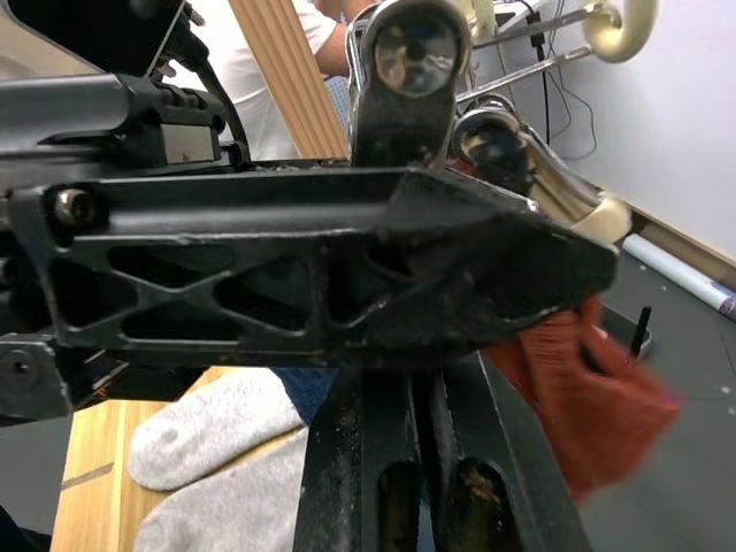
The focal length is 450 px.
how far behind the point at (x=491, y=291), depth-wise, is the point at (x=69, y=458)?
Options: 12.6 inches | 6.6 inches
Answer:
12.6 inches
The point at (x=415, y=511) — depth?
Options: 1.1 inches | 2.3 inches
Answer:
2.3 inches
How far is the point at (x=521, y=312) from me, looking through this camera?
Options: 2.4 inches | 5.2 inches | 11.0 inches
Answer:
2.4 inches
